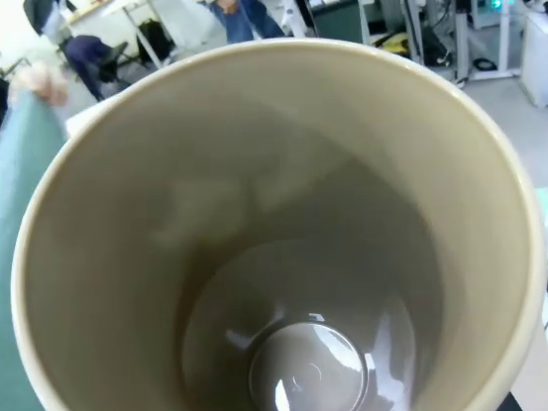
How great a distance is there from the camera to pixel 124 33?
3203 millimetres

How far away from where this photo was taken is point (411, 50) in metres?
1.688

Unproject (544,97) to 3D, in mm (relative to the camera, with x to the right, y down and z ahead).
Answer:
(1533, -636, 1576)

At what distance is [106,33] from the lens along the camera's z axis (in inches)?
124.61

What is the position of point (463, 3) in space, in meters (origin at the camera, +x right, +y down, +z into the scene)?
(0.946, -1.029, 1.439)

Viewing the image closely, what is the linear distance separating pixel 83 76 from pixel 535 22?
360.2 cm

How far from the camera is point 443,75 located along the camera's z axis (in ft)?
6.069

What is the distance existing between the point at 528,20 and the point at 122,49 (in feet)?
11.039

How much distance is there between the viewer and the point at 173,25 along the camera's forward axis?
3.258m

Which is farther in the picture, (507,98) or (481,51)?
(481,51)

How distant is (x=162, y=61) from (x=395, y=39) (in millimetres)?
2416

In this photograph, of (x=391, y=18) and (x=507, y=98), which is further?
(x=391, y=18)

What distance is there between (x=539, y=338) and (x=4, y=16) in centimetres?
512.2

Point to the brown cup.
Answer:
(283, 278)

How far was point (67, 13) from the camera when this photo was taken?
3.364 meters

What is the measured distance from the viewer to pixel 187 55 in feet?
10.855

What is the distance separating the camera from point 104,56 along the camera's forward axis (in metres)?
3.008
